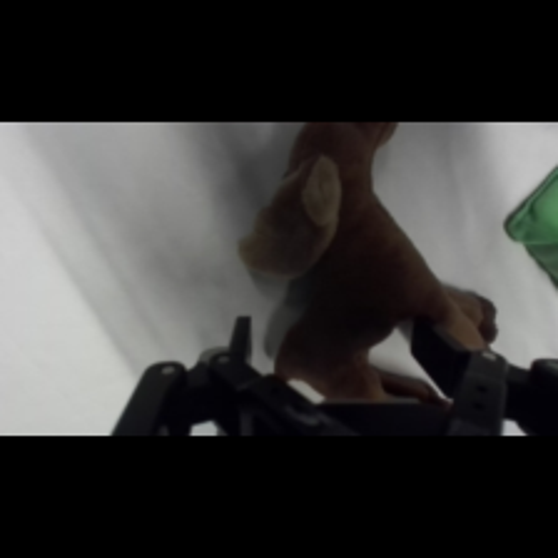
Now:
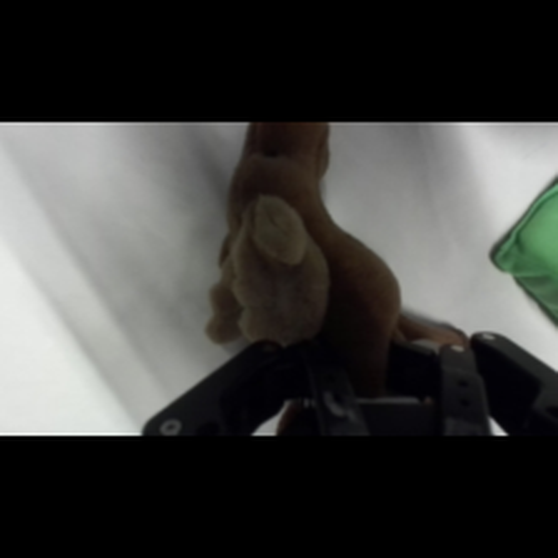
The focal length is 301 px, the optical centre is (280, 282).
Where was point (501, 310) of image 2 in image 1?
[511, 277]
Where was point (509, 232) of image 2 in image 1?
[524, 202]
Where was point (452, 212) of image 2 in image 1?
[469, 182]
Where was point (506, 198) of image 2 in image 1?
[524, 169]
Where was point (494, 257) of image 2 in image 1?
[507, 226]
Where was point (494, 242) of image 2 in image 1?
[508, 213]
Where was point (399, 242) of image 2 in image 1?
[418, 209]
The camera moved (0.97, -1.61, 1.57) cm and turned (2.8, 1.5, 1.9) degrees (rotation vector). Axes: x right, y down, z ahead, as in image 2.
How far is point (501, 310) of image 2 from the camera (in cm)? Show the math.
In image 1: (511, 277)
Lens distortion: small
Corrected for the turn = (511, 277) rotated by (-2.8, -1.5, -1.9) degrees = (499, 284)
Parallax in y = 284 - 310 = -26 px
Pixels from centre = 284 - 282 = 2 px
Depth = (focal length * move down - pixels from centre * move ahead) / parallax = (301 * (-1.61) - 2 * 1.57) / (-26) = (-484.61 - 3.14) / (-26) = -487.75 / (-26) = 18.8 cm
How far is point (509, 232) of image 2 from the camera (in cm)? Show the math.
In image 1: (524, 202)
Lens distortion: small
Corrected for the turn = (524, 202) rotated by (-2.8, -1.5, -1.9) degrees = (506, 211)
Parallax in y = 211 - 232 = -21 px
Pixels from centre = 211 - 282 = -71 px
Depth = (focal length * move down - pixels from centre * move ahead) / parallax = (301 * (-1.61) - (-71) * 1.57) / (-21) = (-484.61 - (-111.47)) / (-21) = -373.14 / (-21) = 17.8 cm
